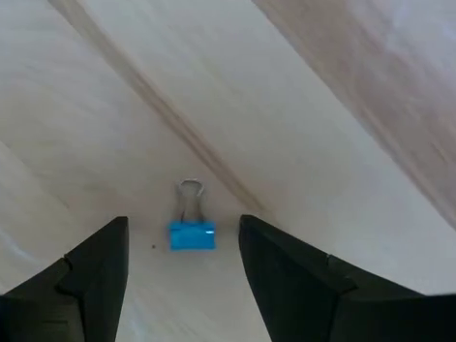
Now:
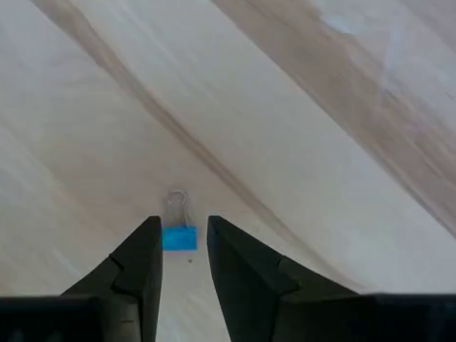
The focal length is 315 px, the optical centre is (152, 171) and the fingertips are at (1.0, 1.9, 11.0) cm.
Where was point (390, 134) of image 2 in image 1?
[394, 108]
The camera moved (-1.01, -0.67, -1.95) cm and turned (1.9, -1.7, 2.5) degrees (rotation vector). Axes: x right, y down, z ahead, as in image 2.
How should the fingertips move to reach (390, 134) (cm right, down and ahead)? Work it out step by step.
Match in image 1: (394, 108)
Lens distortion: small
Without the rotation = (394, 108) rotated by (-1.9, 1.7, -2.5) degrees = (405, 107)
Parallax in y = 107 - 134 = -27 px
Pixels from centre = 107 - 171 = -64 px
Depth = (focal length * move down - pixels from centre * move ahead) / parallax = (315 * (-0.67) - (-64) * (-1.95)) / (-27) = (-211.05 - 124.8) / (-27) = -335.85 / (-27) = 12.4 cm
Right of the camera = (x - centre x) * depth / focal length = (390 - 152) * 12.4 / 315 = 9.4 cm
Down from the camera = (y - centre y) * depth / focal length = (134 - 171) * 12.4 / 315 = -1.5 cm
Offset = (right, down, depth) - fingertips = (9.4, -1.5, 12.4) - (1.0, 1.9, 11.0) = (8.4, -3.4, 1.4) cm
Is that point where the fingertips would close? no
